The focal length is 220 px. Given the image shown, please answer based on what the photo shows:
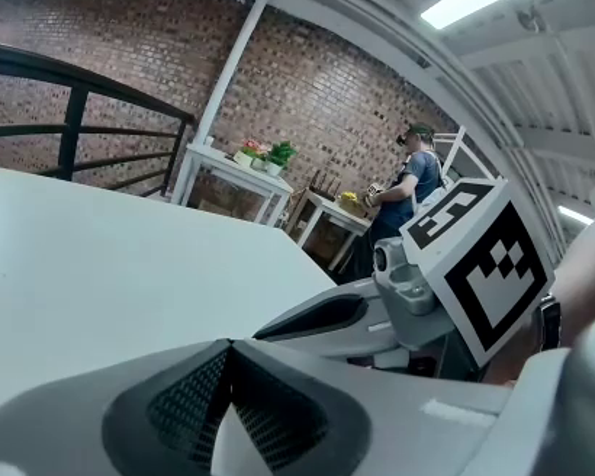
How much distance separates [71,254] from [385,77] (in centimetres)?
294.0

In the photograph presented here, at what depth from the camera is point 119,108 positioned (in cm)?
166.3

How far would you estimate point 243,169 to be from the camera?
4.725 ft

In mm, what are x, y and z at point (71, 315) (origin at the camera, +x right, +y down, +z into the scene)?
(-159, 60, 101)

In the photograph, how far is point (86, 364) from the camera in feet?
0.280

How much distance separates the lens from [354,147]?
2383mm

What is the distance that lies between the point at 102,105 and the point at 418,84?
3609 millimetres

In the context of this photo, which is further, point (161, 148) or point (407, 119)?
point (407, 119)

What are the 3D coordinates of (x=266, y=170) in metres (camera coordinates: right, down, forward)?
(-0.225, -0.521, 1.650)

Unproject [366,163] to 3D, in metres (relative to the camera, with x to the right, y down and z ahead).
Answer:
(0.795, -0.827, 2.476)

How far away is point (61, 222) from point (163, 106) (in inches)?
58.16

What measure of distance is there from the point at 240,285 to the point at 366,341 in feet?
0.583

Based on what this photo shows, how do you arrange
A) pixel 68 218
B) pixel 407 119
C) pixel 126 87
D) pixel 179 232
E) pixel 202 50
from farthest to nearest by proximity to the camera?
pixel 407 119 > pixel 202 50 > pixel 126 87 > pixel 179 232 > pixel 68 218

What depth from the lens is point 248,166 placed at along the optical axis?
1.520 metres

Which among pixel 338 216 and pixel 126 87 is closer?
pixel 126 87

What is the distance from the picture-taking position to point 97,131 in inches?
26.21

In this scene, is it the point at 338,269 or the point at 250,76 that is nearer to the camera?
the point at 250,76

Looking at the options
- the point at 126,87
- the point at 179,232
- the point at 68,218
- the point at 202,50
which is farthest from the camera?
the point at 202,50

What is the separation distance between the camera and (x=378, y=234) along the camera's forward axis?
164.1 cm

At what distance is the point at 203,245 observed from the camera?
294 mm

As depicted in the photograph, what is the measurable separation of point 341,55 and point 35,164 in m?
4.058

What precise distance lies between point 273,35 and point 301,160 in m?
1.337

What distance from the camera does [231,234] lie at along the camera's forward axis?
1.235ft
